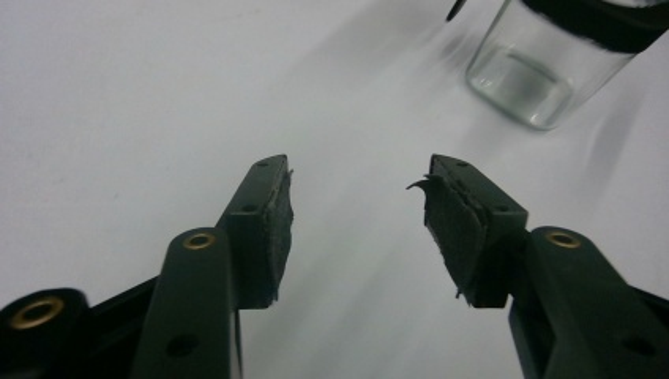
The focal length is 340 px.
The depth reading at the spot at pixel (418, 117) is 22.8 centimetres.
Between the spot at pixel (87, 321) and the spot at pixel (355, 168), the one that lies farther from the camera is the spot at pixel (355, 168).
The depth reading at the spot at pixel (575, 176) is 21.8 centimetres.
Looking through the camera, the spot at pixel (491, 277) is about 8.2 centimetres away.
